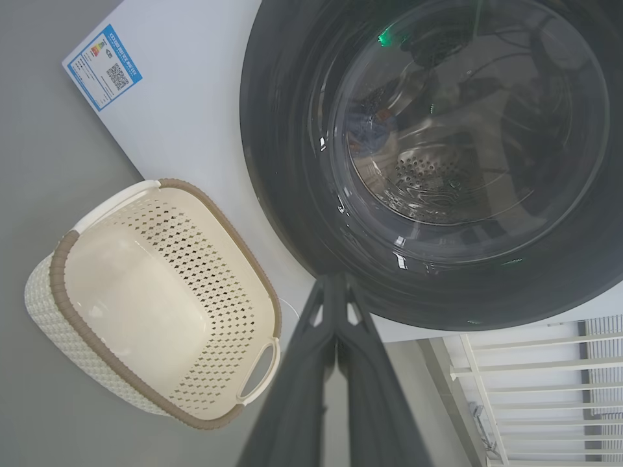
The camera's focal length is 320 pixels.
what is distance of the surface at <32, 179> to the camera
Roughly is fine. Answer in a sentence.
The distance between the lens and the surface at <32, 179> is 16 inches.
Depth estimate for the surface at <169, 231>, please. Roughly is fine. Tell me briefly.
The depth of the surface at <169, 231> is 19 inches.
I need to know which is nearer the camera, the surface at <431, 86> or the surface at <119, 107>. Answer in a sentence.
Of the surface at <431, 86> and the surface at <119, 107>, nearest the camera position is the surface at <431, 86>.
